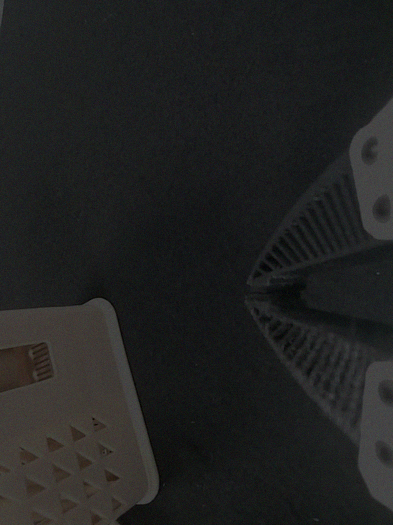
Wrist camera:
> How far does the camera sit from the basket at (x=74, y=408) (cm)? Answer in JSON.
{"answer_cm": 27}
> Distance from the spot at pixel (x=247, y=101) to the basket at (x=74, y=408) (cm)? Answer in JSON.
{"answer_cm": 24}
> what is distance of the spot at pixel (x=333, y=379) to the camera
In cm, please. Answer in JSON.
{"answer_cm": 9}
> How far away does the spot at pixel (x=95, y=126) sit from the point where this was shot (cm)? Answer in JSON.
{"answer_cm": 31}
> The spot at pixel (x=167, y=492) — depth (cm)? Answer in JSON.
{"answer_cm": 26}
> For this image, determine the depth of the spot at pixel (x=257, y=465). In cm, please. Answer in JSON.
{"answer_cm": 22}
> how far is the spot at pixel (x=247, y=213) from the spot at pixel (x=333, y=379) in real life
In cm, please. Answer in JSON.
{"answer_cm": 15}
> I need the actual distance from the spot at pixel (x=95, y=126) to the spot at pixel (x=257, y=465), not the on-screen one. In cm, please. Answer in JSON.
{"answer_cm": 28}
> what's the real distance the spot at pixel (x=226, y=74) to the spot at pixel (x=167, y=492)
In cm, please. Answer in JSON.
{"answer_cm": 28}
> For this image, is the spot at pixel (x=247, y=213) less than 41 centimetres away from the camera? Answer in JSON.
{"answer": true}
